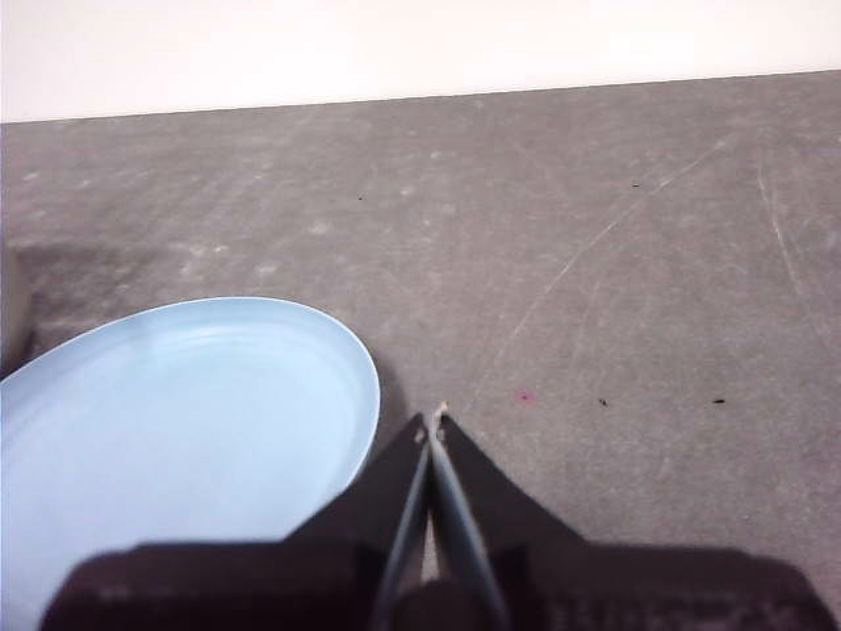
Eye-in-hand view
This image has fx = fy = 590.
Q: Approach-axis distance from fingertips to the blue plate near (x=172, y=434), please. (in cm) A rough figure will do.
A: 13 centimetres
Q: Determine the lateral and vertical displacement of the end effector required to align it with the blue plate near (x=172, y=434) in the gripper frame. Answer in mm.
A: 126 millimetres left, 87 millimetres down
